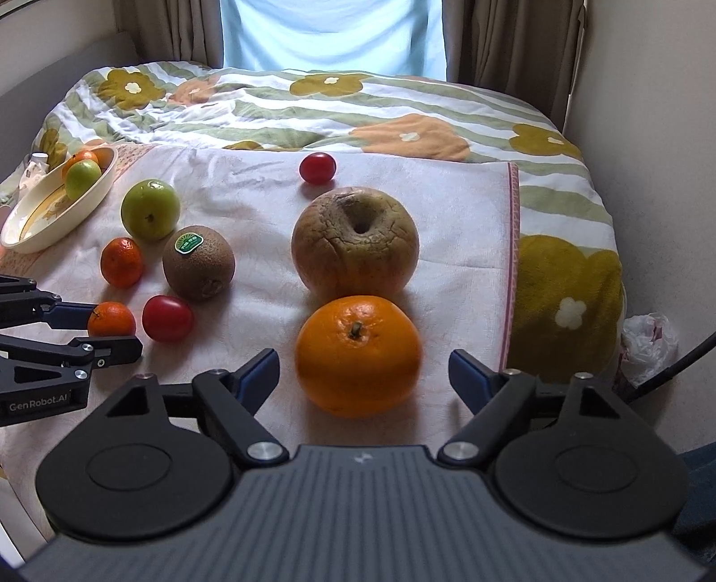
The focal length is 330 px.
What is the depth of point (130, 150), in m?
0.377
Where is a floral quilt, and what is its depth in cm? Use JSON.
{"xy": [570, 301], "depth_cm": 42.1}
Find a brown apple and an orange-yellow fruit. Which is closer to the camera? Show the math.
Brown apple: pixel (354, 241), depth ≈ 16.7 cm
Orange-yellow fruit: pixel (359, 350), depth ≈ 12.1 cm
Depths: 12.1 < 16.7
Closer to the camera: orange-yellow fruit
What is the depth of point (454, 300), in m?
0.201
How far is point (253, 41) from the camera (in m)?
1.316
